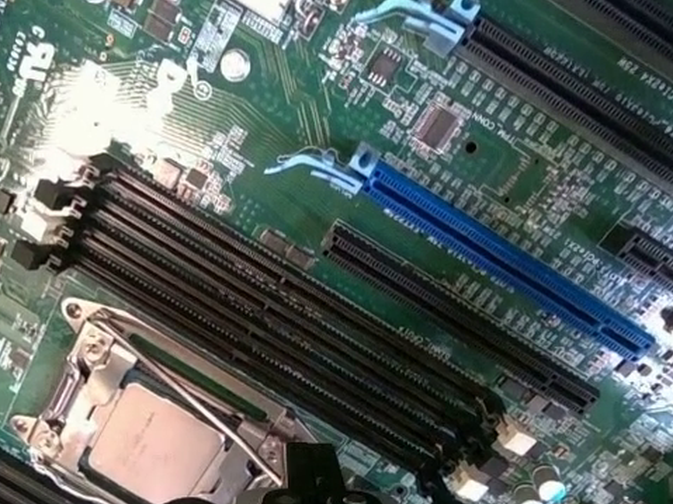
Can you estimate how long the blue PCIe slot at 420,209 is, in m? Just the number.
0.095
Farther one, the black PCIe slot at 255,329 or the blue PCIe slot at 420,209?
black PCIe slot
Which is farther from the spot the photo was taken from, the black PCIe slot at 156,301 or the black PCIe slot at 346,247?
black PCIe slot at 156,301
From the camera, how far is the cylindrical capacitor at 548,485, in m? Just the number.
0.170
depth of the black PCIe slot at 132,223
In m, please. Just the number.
0.167
